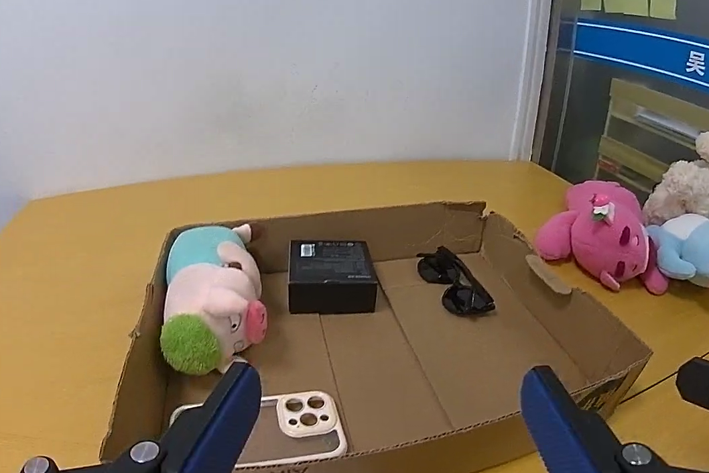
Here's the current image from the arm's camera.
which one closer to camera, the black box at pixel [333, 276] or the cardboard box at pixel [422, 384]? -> the cardboard box
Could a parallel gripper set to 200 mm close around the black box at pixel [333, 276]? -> yes
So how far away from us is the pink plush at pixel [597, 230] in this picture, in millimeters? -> ~539 mm
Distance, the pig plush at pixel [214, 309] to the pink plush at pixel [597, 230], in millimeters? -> ~503 mm
